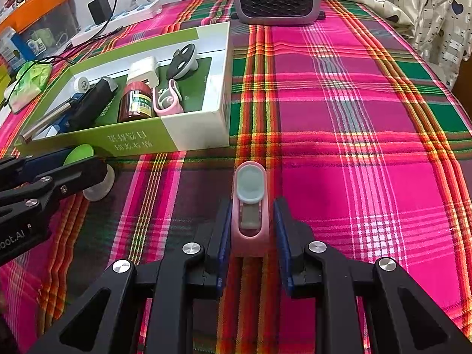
the pink clip @ <249, 196> span across	0.7 inches
the green box @ <205, 128> camera distance	5.6 inches
